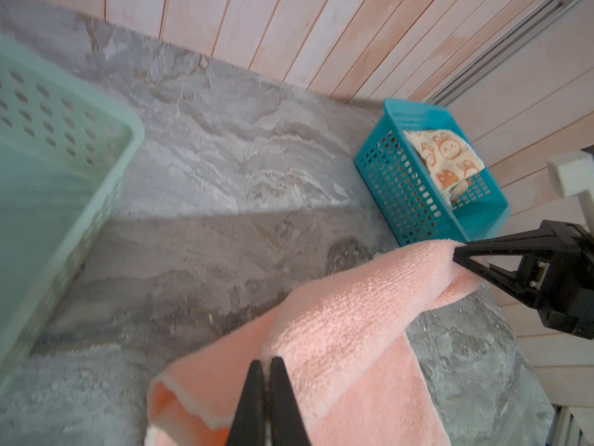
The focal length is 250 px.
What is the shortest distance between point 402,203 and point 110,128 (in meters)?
0.416

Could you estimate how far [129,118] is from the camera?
16.2cm

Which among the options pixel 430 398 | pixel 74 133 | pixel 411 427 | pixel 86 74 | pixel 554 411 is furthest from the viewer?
pixel 554 411

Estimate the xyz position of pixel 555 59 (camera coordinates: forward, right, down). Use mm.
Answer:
(609, 537, -321)

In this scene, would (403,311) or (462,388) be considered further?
(462,388)

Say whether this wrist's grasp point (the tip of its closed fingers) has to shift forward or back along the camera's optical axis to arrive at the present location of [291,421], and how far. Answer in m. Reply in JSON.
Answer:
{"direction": "back", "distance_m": 0.028}

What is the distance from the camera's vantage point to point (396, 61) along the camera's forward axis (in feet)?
1.877

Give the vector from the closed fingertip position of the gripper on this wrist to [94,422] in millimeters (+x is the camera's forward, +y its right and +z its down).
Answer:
(56, -123, 72)

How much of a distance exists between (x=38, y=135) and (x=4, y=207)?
5.6 centimetres

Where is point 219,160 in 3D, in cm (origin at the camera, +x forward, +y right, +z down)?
(30.5, -9.8, -7.3)

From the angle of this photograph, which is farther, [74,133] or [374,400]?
[374,400]

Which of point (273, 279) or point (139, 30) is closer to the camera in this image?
point (273, 279)

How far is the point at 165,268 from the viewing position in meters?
0.215

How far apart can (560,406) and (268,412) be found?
2.886ft

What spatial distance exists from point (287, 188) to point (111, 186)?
0.240 m

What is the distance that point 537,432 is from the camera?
499 mm

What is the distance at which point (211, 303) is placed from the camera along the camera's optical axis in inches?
9.01

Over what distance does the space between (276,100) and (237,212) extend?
235mm

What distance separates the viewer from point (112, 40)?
0.280 m

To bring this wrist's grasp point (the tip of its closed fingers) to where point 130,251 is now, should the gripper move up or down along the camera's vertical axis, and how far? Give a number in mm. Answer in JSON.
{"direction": "up", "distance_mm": 30}

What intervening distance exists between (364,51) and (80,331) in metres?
0.593

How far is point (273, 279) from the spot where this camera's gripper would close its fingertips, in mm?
192

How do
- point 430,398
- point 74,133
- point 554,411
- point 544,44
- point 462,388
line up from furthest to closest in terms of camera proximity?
point 544,44 → point 554,411 → point 462,388 → point 430,398 → point 74,133

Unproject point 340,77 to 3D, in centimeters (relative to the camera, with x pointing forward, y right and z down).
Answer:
(54.3, 8.7, -28.2)

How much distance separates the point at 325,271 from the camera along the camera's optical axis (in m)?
0.338

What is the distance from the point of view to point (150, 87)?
0.287 m

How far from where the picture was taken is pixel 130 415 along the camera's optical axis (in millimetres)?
161
